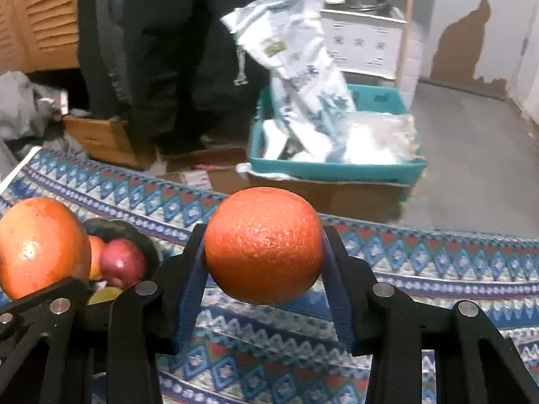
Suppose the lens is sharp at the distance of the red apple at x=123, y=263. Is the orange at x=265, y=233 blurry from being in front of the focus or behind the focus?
In front of the focus

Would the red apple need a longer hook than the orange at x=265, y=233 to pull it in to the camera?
Yes

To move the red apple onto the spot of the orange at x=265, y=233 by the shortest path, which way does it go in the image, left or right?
Right

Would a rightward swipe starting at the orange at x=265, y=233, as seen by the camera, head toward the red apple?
No

